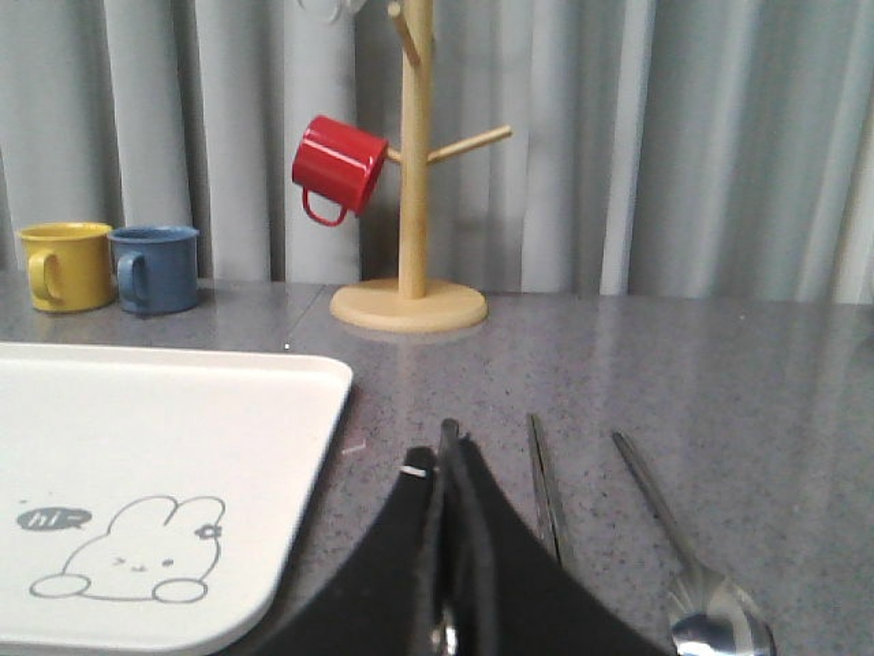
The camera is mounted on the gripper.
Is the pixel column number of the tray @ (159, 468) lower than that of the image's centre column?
yes

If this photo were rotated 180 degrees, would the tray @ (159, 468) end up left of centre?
no

